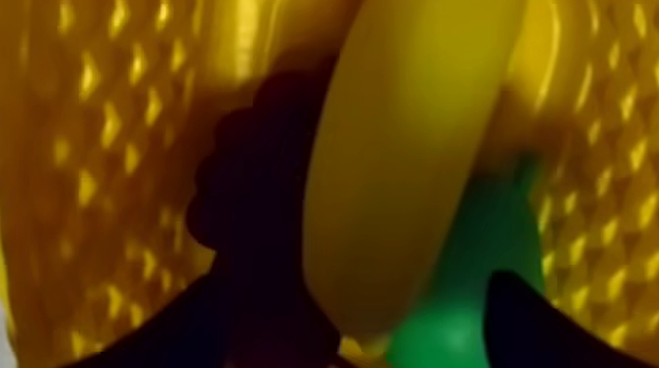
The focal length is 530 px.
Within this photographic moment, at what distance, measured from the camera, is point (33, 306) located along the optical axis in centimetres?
10.2

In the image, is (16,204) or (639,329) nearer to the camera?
(16,204)

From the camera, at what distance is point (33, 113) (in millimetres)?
90

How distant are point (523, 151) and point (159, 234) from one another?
13.0 cm

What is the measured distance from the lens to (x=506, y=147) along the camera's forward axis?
18.4cm

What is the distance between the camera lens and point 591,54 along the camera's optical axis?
16.0 centimetres

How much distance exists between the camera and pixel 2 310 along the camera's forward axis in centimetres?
22.1

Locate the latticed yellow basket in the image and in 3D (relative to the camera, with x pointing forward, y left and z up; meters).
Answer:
(80, 121), at (0.109, 0.056, 0.014)

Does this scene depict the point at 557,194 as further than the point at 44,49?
Yes

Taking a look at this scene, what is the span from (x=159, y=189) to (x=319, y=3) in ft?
0.253

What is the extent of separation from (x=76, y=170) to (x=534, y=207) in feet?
0.511

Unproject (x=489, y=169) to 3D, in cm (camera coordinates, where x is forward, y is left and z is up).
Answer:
(18.3, -5.7, 0.5)

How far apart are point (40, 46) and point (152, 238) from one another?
80 millimetres

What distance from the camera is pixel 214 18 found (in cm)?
15.7

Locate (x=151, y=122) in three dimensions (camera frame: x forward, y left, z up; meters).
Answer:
(0.142, 0.050, 0.017)

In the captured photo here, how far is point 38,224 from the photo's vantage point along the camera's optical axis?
100mm

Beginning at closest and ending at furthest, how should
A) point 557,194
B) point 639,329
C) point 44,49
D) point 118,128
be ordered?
1. point 44,49
2. point 118,128
3. point 639,329
4. point 557,194

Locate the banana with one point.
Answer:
[416, 121]

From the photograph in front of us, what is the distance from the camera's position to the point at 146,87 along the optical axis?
0.136 metres
